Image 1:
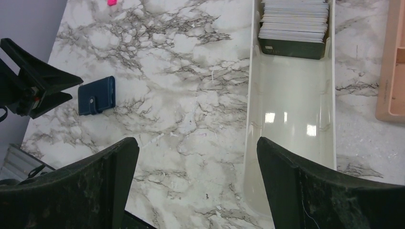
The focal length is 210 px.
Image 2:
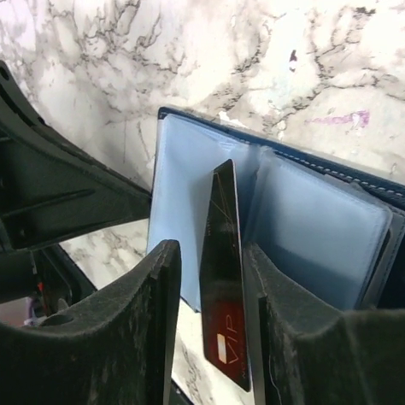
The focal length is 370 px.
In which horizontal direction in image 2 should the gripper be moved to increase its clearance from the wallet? Left.
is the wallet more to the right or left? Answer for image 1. Left.
